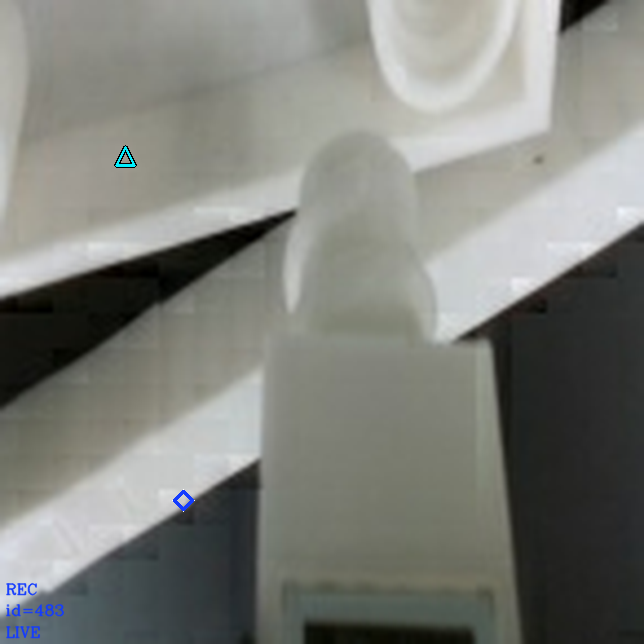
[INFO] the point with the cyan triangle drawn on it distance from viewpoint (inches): 7.0
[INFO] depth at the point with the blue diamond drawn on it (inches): 8.4
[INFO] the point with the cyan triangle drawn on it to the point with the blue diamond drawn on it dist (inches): 2.5
